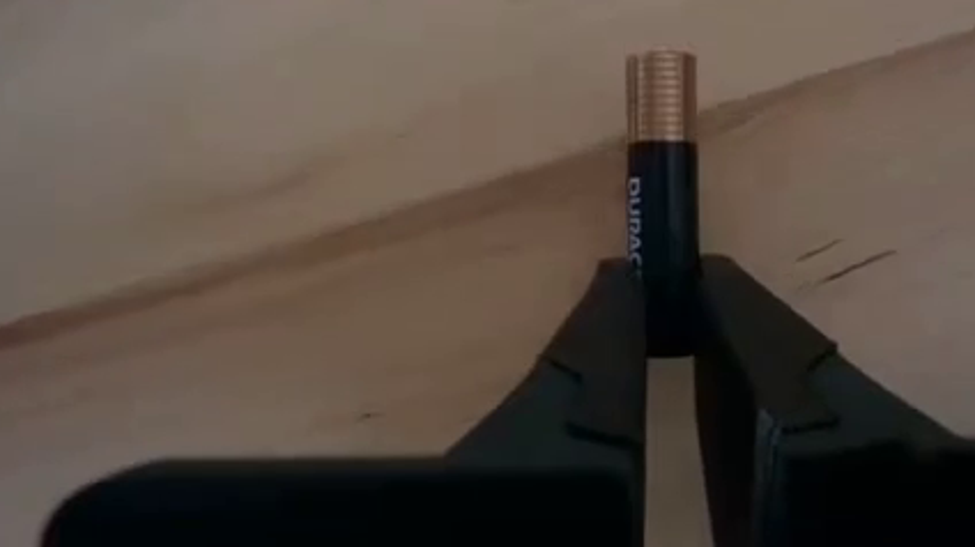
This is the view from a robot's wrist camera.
The camera is separated from the black copper-capped battery @ (661, 185) by 0.10 m.
The true length of the black copper-capped battery @ (661, 185), not its pixel size, is 0.04 m.
